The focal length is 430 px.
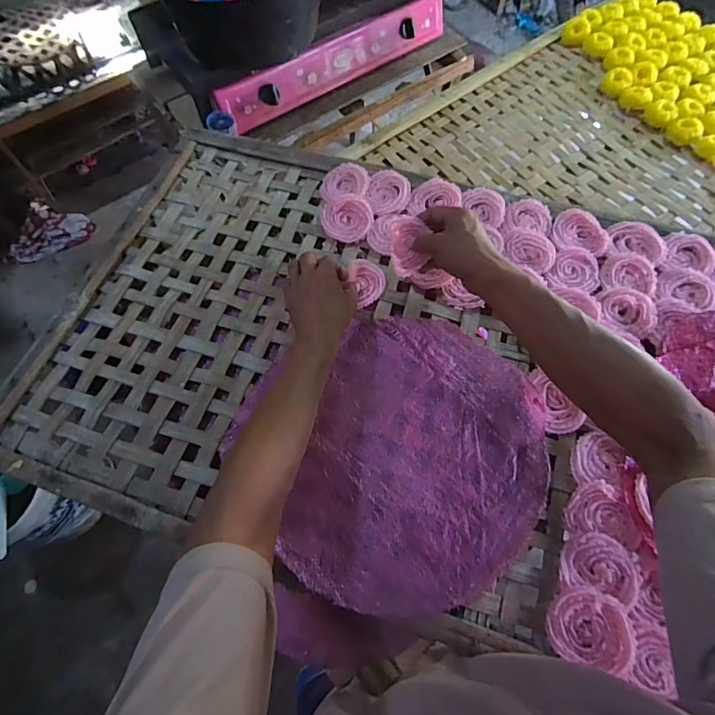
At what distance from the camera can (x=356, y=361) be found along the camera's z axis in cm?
53.7

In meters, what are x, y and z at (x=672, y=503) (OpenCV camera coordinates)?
(0.220, 0.102, 0.297)

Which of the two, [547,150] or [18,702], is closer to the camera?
[547,150]

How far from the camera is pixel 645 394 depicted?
0.35 metres

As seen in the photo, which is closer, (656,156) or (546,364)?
(546,364)

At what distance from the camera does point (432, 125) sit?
0.74 metres

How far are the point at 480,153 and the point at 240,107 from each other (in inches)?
23.93

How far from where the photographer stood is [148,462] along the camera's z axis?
477mm

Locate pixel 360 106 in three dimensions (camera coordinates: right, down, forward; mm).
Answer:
(7, -683, 1161)

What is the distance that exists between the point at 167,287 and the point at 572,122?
721 mm

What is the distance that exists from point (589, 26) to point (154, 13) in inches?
36.44

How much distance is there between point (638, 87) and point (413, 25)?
650mm

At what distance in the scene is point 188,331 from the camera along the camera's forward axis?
558 mm

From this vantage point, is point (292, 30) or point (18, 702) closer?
point (292, 30)

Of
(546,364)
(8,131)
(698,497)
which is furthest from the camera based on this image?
(8,131)

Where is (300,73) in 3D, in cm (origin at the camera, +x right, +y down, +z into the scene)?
(-13.5, -67.5, 101.5)

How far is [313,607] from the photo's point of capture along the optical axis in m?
0.42

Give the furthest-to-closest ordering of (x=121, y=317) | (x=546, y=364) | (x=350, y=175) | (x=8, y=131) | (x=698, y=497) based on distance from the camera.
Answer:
(x=8, y=131) → (x=350, y=175) → (x=121, y=317) → (x=546, y=364) → (x=698, y=497)

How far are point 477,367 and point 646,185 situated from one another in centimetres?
44.6

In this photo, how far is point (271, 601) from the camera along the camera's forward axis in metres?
0.31

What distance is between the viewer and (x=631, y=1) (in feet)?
2.70

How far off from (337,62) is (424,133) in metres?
0.50

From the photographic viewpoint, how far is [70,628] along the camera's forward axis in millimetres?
1164
